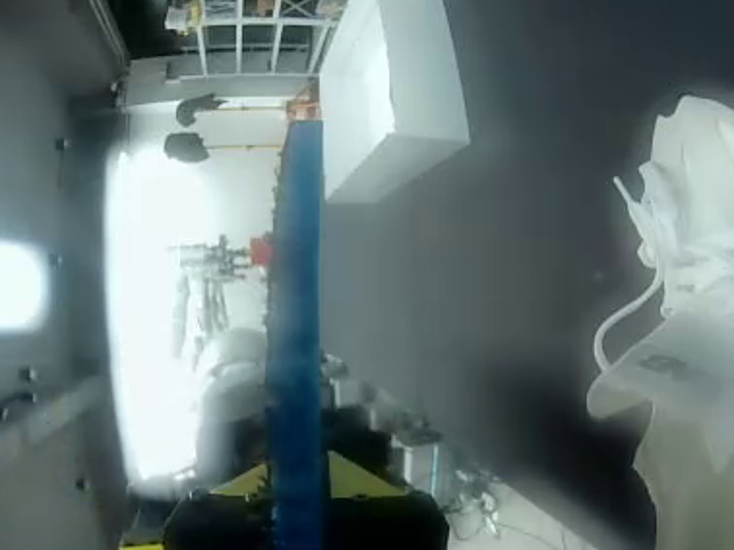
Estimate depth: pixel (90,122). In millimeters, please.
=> 4238
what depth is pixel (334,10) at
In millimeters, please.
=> 2739
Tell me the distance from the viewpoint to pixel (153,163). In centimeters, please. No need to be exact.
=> 446
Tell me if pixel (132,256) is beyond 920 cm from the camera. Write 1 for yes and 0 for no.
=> 0
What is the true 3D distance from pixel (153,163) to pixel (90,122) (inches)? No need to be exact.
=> 47
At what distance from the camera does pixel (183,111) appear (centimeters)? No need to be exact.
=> 449
